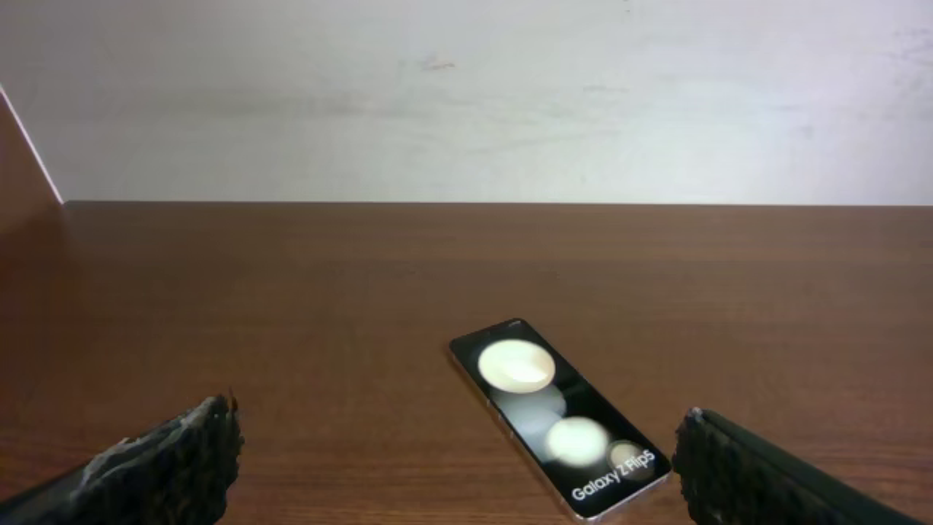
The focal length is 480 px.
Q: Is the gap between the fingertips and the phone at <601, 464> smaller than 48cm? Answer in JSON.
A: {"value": true}
